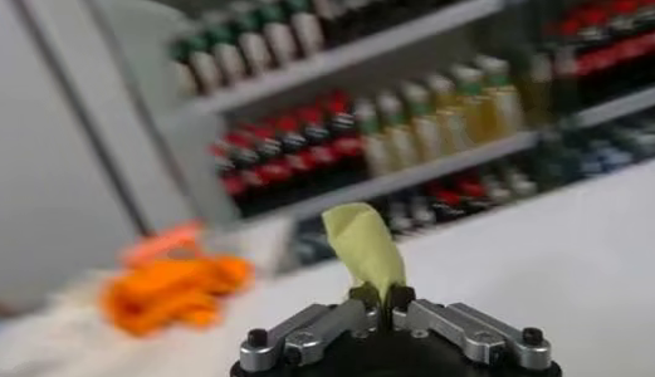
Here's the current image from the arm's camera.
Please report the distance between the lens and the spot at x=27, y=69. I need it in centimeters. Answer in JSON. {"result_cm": 170.4}
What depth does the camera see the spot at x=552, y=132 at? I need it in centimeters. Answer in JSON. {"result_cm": 98.2}
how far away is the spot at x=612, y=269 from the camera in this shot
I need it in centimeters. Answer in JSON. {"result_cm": 42.7}
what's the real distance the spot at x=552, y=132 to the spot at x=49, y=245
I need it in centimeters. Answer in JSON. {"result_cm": 208.6}
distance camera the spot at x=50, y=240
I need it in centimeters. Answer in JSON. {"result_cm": 194.2}
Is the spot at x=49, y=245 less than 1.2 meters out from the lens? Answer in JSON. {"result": false}
